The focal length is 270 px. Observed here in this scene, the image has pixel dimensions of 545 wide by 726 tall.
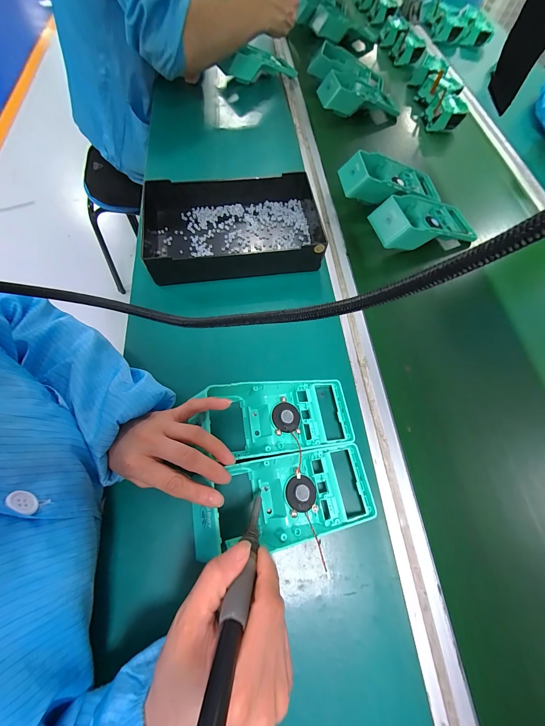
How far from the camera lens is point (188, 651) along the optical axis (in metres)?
0.164

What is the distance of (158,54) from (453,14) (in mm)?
972

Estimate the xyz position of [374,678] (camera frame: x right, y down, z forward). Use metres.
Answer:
(0.092, 0.284, 0.244)

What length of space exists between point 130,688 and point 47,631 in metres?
0.067

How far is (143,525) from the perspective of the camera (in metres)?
0.296

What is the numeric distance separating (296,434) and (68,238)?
5.425 feet

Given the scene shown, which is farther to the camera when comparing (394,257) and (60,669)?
(394,257)

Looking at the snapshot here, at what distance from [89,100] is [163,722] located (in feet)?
3.494

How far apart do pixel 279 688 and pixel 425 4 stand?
1.555 meters

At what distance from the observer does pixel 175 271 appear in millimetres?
404

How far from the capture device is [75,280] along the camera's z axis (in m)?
1.429

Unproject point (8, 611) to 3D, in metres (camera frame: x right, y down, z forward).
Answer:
(-0.155, 0.146, 0.159)

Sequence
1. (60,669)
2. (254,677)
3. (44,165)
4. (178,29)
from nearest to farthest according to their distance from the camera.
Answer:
(254,677)
(60,669)
(178,29)
(44,165)

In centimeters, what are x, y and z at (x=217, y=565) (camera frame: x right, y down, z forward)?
(-3.7, 13.6, 18.2)

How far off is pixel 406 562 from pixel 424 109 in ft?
2.984

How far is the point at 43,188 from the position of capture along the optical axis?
1.269m

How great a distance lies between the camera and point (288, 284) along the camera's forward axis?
0.421 metres

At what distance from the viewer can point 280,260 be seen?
396 millimetres

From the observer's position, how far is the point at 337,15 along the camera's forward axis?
0.742 m

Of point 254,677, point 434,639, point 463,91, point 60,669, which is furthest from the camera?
point 463,91

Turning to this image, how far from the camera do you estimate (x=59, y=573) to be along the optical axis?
188mm

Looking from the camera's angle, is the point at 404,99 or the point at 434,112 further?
the point at 404,99

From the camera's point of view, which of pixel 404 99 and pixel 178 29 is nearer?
pixel 178 29
